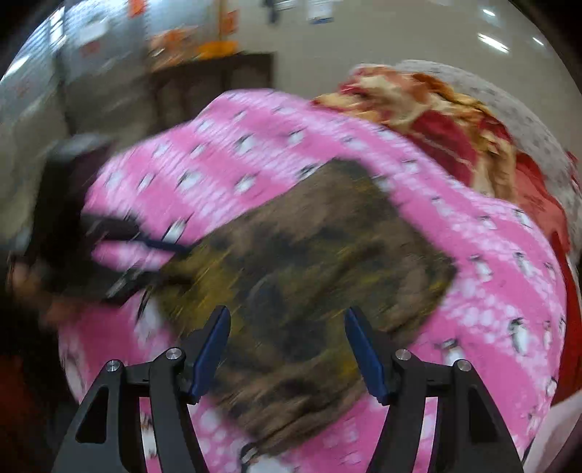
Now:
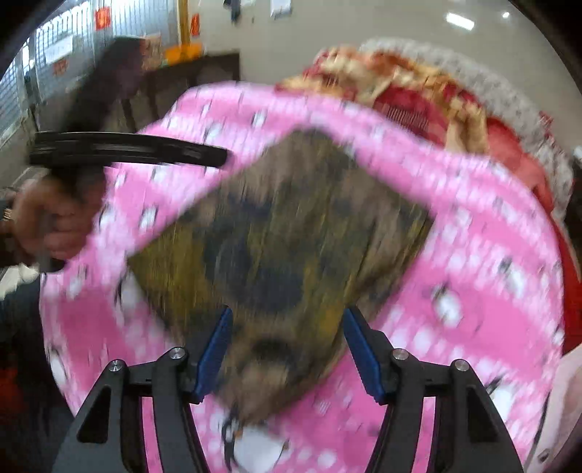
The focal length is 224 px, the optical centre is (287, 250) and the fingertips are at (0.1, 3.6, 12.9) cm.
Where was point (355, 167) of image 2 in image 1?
[390, 208]
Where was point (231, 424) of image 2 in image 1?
[248, 451]
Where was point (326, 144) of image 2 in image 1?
[364, 181]
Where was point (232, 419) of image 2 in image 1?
[251, 447]
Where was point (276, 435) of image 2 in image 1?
[289, 463]
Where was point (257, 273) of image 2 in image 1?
[286, 315]
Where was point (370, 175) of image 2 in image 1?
[401, 217]
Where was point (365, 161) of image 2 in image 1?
[398, 199]
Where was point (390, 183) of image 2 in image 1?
[420, 227]
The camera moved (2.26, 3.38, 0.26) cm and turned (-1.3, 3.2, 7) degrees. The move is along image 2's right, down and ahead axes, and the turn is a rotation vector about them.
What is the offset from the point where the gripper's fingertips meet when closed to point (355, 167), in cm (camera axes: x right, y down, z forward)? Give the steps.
In image 1: (390, 208)
Lens distortion: too large to triangulate
Depth by eye ≈ 26.8 cm
Right of the camera ≈ 8.9 cm
Down from the camera ≈ -10.8 cm
From the fingertips = (right, down, depth) - fingertips = (8.9, -10.8, 26.8) - (0.1, 3.6, 12.9) = (8.8, -14.4, 13.9) cm
Between the fingers? no
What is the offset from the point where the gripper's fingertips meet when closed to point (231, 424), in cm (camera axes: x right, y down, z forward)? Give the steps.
In image 1: (248, 451)
Lens distortion: too large to triangulate
Depth by eye ≈ 12.3 cm
Right of the camera ≈ -4.1 cm
Down from the camera ≈ 12.8 cm
From the fingertips = (right, down, depth) - fingertips = (-4.1, 12.8, 12.3) - (0.1, 3.6, 12.9) = (-4.2, 9.2, -0.6) cm
Between the fingers? no
